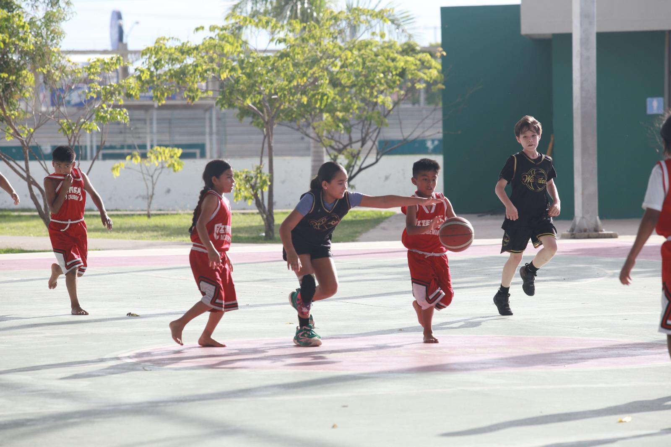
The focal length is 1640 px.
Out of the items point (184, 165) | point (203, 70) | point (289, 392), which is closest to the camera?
point (289, 392)

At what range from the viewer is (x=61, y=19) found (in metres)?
36.5

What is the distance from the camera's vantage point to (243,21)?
112 feet

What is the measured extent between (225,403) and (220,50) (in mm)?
25876

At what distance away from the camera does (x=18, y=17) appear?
3337 centimetres

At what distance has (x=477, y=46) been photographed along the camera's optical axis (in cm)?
4859

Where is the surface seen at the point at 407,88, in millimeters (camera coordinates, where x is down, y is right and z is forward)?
(-4185, 2245, 50903)

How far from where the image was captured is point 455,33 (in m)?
49.0

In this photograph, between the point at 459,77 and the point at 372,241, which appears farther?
the point at 459,77

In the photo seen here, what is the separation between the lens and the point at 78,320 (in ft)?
48.4

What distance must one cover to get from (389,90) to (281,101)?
12.3 m

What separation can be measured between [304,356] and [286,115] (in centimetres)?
3238

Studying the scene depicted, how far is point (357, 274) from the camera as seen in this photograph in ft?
71.9

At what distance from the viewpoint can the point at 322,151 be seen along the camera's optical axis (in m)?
51.1

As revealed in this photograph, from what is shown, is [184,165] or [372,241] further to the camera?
[184,165]

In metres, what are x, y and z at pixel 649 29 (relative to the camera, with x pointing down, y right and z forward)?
(-4.78, 7.73, 40.38)

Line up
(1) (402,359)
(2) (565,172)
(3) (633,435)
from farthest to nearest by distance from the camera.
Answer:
1. (2) (565,172)
2. (1) (402,359)
3. (3) (633,435)

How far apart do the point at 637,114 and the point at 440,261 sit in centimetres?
3078

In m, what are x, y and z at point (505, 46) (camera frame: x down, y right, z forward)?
(-5.19, 5.01, 48.17)

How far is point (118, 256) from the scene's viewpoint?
2742 cm

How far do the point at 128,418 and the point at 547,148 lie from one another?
3967 cm

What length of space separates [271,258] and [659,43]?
1935 centimetres

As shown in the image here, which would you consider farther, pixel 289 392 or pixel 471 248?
pixel 471 248
